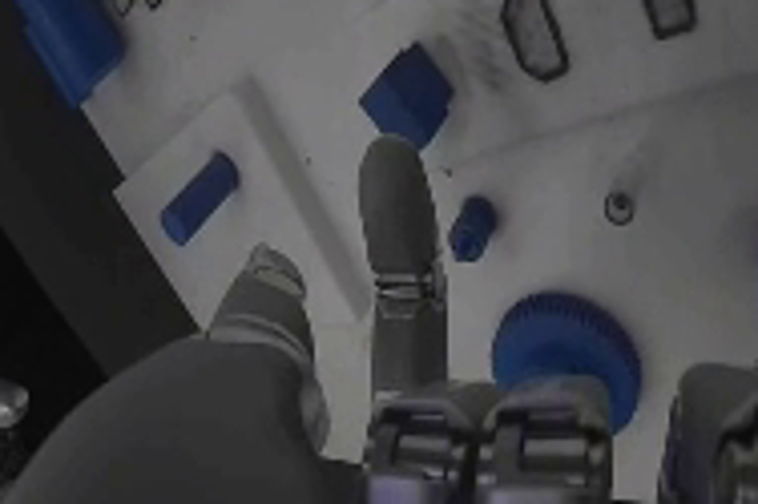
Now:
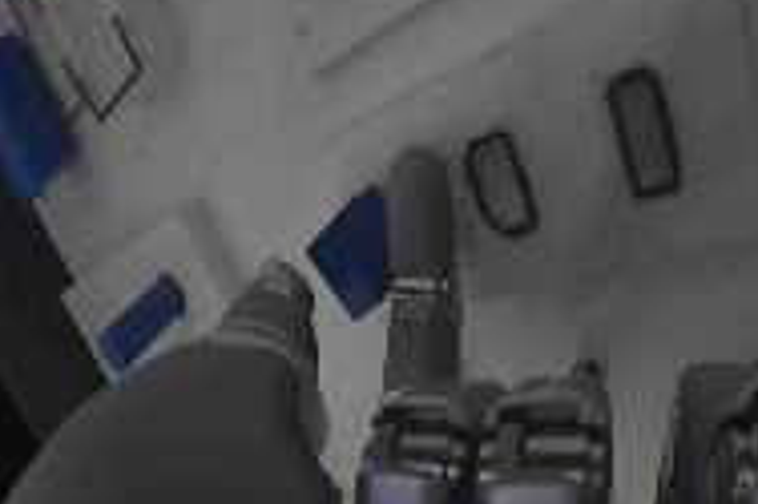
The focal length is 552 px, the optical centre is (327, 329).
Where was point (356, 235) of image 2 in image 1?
[404, 84]
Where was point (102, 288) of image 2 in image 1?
[155, 177]
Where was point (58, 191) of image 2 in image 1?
[107, 91]
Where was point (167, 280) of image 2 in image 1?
[220, 157]
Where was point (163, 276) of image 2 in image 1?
[216, 154]
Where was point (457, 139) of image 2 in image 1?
out of view
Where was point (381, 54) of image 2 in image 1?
out of view
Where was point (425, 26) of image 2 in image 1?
out of view
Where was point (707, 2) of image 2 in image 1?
out of view
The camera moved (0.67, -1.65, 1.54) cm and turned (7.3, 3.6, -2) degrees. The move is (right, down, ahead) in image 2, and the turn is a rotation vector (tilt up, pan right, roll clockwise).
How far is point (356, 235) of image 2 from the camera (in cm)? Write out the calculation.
In image 1: (404, 84)
Lens distortion: too large to triangulate
Depth ≈ 14.5 cm
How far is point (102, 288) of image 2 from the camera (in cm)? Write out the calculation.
In image 1: (155, 177)
Lens distortion: too large to triangulate
Depth ≈ 27.7 cm
